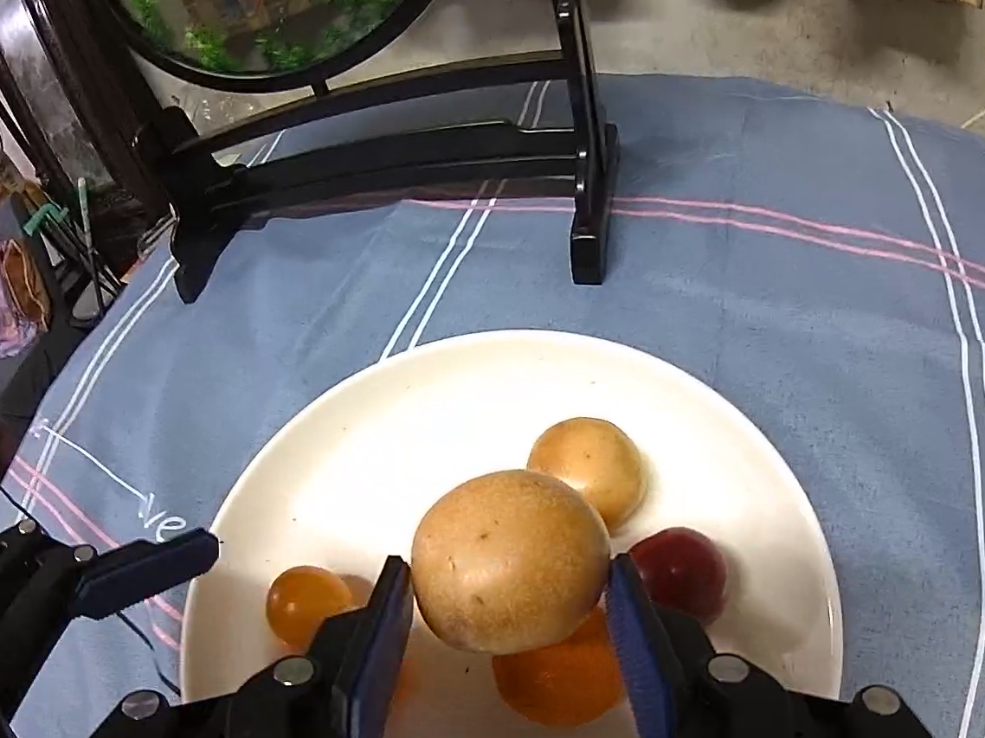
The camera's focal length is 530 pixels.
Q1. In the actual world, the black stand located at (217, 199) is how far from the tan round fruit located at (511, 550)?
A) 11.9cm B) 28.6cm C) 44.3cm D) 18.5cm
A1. C

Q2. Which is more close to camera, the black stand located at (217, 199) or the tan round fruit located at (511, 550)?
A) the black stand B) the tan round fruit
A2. B

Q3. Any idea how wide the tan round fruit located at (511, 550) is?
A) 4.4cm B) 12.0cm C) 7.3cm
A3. A

